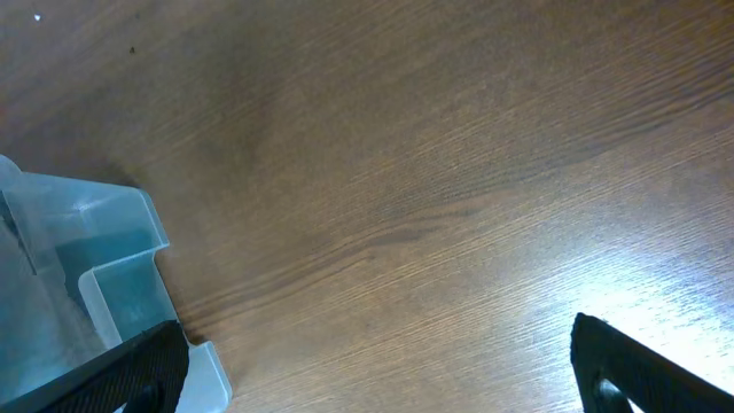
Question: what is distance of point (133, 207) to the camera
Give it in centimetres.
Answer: 36.6 cm

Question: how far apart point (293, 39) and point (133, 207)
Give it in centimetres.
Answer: 22.6 cm

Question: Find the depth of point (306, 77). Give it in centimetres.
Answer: 34.2 cm

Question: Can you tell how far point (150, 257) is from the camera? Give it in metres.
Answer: 0.369 m

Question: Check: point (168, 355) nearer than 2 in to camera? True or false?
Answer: false

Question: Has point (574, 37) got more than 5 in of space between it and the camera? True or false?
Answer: true

